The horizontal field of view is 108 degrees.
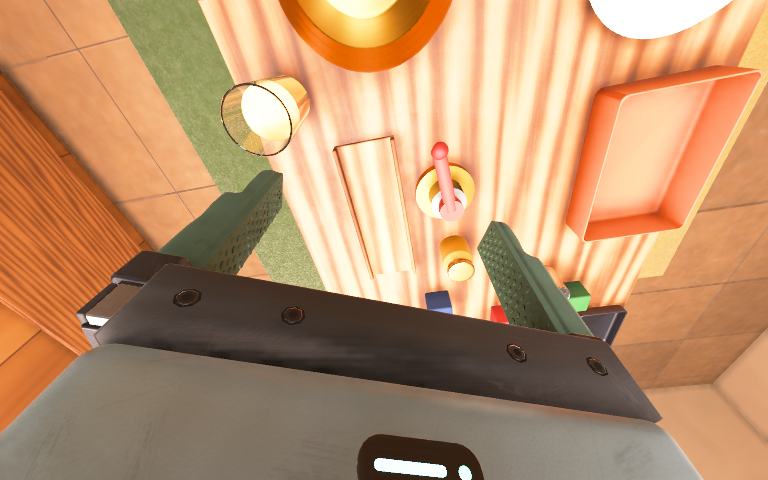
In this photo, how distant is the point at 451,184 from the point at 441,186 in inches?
0.53

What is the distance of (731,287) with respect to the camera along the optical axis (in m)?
1.640

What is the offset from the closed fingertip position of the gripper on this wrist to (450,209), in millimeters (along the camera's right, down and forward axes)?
(91, -29, 244)

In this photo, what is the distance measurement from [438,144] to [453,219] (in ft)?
0.384

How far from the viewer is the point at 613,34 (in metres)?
0.339

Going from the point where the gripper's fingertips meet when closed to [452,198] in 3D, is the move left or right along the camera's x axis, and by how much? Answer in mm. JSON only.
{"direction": "right", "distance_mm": 92}

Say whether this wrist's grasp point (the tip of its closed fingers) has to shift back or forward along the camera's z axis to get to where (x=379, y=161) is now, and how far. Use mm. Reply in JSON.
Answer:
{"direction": "forward", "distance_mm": 271}

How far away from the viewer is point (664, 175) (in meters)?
0.441

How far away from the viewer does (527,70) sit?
361 millimetres

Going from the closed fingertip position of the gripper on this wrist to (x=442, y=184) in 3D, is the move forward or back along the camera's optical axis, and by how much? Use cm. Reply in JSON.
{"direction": "forward", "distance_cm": 22.3}

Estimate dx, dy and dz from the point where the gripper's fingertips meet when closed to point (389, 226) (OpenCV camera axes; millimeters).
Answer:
(8, -9, 341)

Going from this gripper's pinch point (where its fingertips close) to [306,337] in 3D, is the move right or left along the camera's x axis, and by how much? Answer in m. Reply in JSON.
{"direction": "left", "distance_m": 0.017}

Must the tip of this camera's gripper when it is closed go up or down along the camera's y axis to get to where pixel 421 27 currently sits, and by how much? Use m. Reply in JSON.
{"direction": "up", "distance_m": 0.172}

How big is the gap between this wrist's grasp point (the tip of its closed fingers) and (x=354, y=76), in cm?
29.3

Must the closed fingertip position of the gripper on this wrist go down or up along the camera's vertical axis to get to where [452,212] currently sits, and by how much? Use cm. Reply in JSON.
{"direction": "up", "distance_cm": 2.5}

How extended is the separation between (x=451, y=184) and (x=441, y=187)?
1.4cm

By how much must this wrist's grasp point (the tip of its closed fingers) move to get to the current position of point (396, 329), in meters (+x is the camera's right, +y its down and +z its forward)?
(0.001, 0.034, -0.090)

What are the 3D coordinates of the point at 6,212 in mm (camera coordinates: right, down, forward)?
(-1246, -91, 930)

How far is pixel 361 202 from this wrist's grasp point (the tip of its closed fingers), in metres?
0.318

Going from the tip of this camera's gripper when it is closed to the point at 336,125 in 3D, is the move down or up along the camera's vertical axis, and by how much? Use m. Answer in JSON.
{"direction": "up", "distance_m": 0.148}
